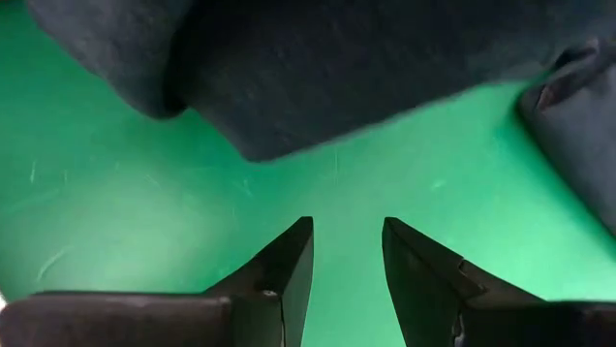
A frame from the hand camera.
Question: What's the distance to point (138, 167) from the camera position?
Answer: 6.8 inches

Question: How far does point (138, 167) sit from point (224, 151)?
Answer: 1.9 inches

Question: Estimate, in the real 3D scene, the distance from point (247, 196) to point (574, 268).
Answer: 10.5 inches

Question: How much deeper does point (224, 151) sit in the image than point (437, 258)?
Answer: 4.6 inches

Question: Please tell me the depth of point (247, 196) as seen from the camera.
Answer: 7.3 inches

Question: If I'm looking through this camera, how far away is point (145, 135)?
Answer: 7.0 inches

Question: Point (574, 268) — depth?
Answer: 9.8 inches

Question: how far away is point (600, 247) from the camera in this shot
Answer: 10.4 inches

